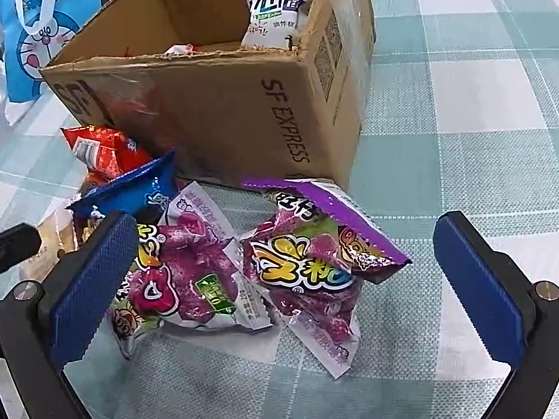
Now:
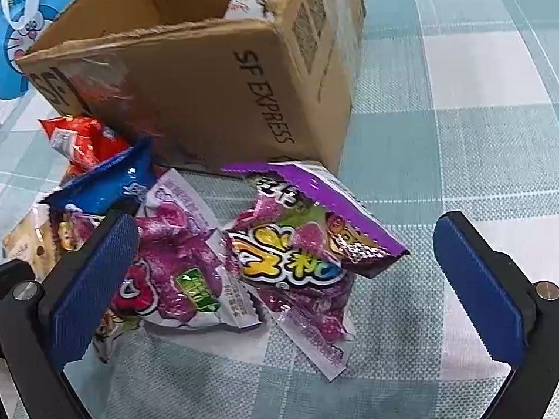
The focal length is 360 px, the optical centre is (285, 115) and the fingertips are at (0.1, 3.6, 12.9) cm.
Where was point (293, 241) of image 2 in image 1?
[308, 250]
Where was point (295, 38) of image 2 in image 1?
[316, 69]
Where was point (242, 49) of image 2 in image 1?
[269, 78]
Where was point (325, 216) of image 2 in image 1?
[338, 228]
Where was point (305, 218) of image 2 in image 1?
[320, 230]
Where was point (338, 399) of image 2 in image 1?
[342, 396]
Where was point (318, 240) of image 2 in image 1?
[331, 250]
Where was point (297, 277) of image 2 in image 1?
[311, 282]
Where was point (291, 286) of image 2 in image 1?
[306, 290]
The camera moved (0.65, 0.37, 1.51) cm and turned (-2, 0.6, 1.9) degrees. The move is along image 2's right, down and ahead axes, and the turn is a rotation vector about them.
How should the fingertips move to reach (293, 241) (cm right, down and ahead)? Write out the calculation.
Match in image 1: (308, 250)
Lens distortion: too large to triangulate
Depth by eye ≈ 11.6 cm
Right of the camera ≈ 0.2 cm
Down from the camera ≈ 4.2 cm
From the fingertips = (right, down, depth) − fingertips = (0.2, 4.2, 11.6) − (0.1, 3.6, 12.9) = (0.1, 0.6, -1.3) cm
Would the fingertips close on that exact spot? yes
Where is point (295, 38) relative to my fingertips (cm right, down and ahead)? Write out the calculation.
Match in image 1: (316, 69)
Lens distortion: small
Without the rotation = (316, 69) rotated by (2, -0.6, -1.9) degrees = (311, 55)
Disparity in y = 55 − 38 = 17 px
Pixels from centre = 55 − 115 = -60 px
Depth = (focal length × move down − pixels from centre × move ahead) ÷ disparity = (360 × 0.37 − (-60) × 1.51) ÷ 17 = (133.2 − (-90.6)) ÷ 17 = 223.8 ÷ 17 = 13.2 cm
Right of the camera = (x − centre x) × depth ÷ focal length = (295 − 285) × 13.2 ÷ 360 = 0.4 cm
Down from the camera = (y − centre y) × depth ÷ focal length = (38 − 115) × 13.2 ÷ 360 = -2.8 cm
From the fingertips = (right, down, depth) − fingertips = (0.4, -2.8, 13.2) − (0.1, 3.6, 12.9) = (0.3, -6.4, 0.3) cm
Would the fingertips close on that exact spot? no
